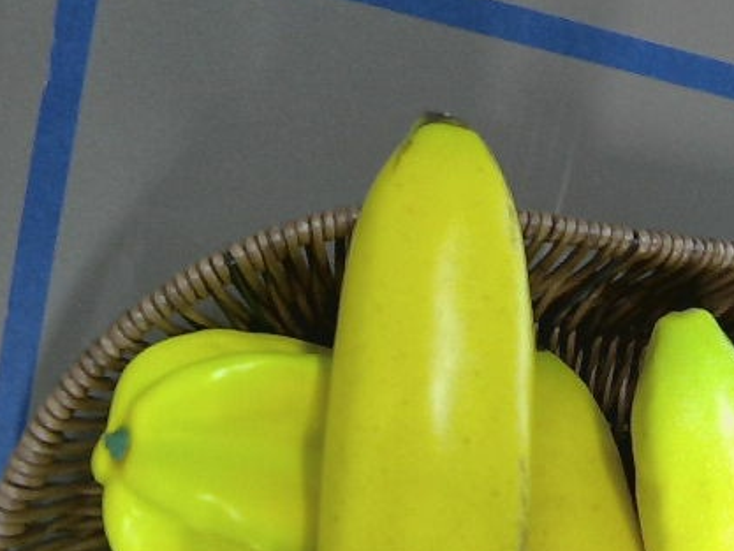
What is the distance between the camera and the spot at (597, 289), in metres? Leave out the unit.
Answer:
0.229
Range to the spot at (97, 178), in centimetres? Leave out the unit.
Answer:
21.9
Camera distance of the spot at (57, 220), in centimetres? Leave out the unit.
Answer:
21.9
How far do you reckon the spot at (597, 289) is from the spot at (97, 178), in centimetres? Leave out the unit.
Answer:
14.1
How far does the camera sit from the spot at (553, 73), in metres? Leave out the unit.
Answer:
0.241
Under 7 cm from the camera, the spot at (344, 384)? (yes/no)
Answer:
No
